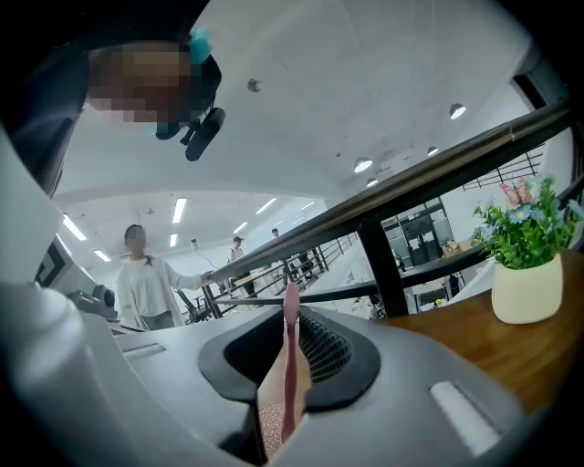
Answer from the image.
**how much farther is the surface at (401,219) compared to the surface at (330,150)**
The surface at (401,219) is farther by 5.8 ft.

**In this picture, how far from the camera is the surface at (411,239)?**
Roughly 15.4 ft from the viewpoint.

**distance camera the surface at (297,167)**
About 10.5 ft.

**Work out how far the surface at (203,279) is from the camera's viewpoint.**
Estimated at 3.4 ft.

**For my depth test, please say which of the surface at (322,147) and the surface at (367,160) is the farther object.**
the surface at (322,147)

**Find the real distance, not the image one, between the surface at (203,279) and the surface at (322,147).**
The distance is about 12.2 ft.

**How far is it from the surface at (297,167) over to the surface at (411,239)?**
Looks like 17.6 ft.

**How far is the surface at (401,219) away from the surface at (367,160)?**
That's roughly 12.9 ft.

